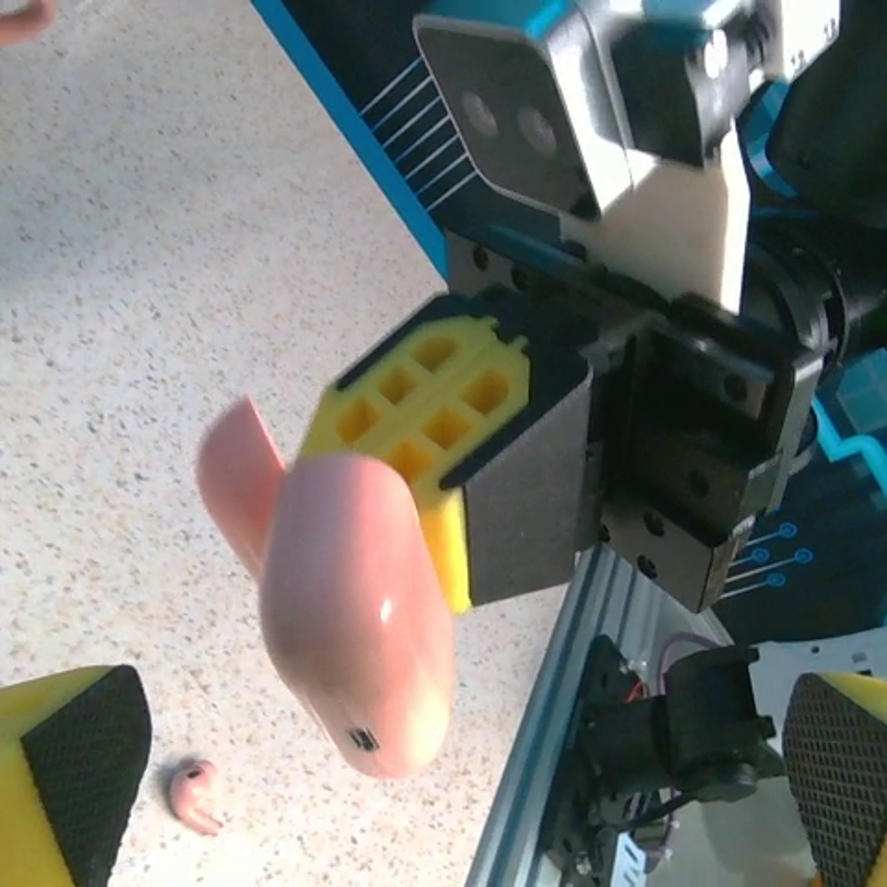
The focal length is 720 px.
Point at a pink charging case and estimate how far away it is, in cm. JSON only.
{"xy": [359, 619], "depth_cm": 9.4}
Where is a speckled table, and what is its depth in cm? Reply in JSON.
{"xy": [47, 313], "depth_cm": 35.3}
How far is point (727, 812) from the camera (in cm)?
65.7
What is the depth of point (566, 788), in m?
0.492
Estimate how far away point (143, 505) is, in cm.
35.1
